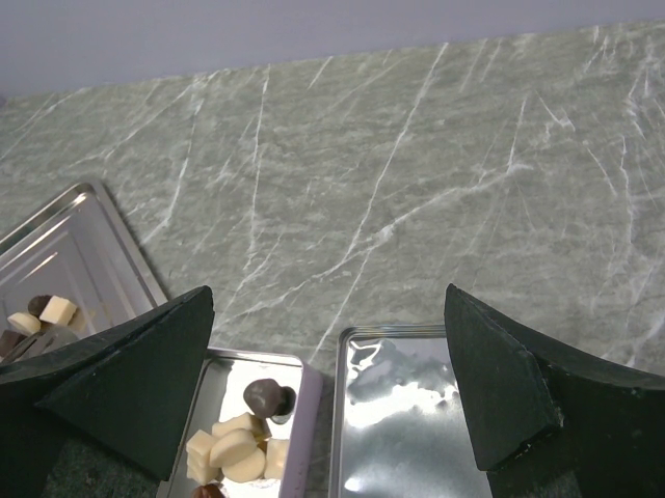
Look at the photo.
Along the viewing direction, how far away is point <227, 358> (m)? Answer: 0.37 meters
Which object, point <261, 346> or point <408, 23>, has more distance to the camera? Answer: point <408, 23>
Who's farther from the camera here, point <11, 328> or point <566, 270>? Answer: point <11, 328>
